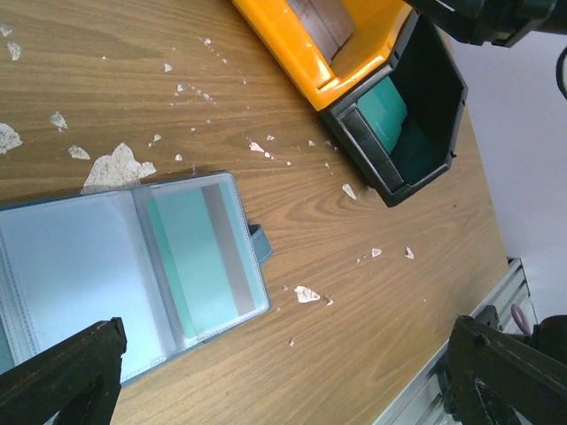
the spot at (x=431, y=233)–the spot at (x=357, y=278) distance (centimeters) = 17.2
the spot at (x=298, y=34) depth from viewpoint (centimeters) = 26.4
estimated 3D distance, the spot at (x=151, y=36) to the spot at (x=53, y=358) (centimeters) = 22.2
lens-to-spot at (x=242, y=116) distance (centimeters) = 27.1
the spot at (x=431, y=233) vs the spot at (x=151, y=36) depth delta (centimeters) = 21.8
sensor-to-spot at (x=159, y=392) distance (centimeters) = 19.6
